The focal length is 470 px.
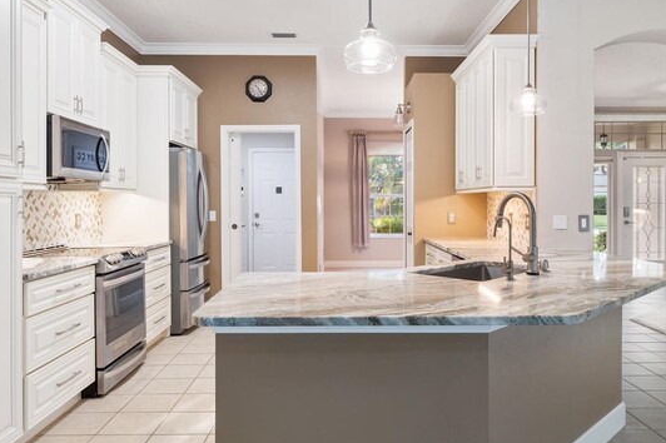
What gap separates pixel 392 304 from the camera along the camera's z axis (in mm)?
1535

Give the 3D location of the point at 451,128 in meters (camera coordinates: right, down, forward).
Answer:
(1.18, -0.93, 4.57)

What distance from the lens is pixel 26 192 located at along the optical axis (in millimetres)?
3229

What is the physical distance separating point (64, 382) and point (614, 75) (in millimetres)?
6858

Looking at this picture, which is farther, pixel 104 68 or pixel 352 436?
pixel 104 68

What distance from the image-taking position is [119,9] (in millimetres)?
4078

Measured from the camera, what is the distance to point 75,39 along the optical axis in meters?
3.20

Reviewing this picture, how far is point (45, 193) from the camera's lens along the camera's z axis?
11.3ft

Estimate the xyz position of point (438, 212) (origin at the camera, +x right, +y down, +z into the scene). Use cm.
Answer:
(107, -10, 464)

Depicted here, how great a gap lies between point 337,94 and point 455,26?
3.04 metres

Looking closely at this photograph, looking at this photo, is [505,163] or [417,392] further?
[505,163]

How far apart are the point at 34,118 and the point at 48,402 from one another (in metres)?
1.57

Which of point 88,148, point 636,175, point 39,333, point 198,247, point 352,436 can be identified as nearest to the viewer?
point 352,436

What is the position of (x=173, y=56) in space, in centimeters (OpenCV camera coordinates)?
(-171, -177, 502)

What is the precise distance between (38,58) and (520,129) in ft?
10.5

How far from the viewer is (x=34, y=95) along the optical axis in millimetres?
2712

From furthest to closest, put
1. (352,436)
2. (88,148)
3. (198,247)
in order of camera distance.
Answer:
(198,247), (88,148), (352,436)

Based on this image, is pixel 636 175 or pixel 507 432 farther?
pixel 636 175

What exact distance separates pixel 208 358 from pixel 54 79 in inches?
89.2

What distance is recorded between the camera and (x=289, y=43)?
4855mm

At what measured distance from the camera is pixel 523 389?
1.79m

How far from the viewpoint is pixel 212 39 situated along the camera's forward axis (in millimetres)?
4809

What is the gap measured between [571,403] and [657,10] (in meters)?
2.92
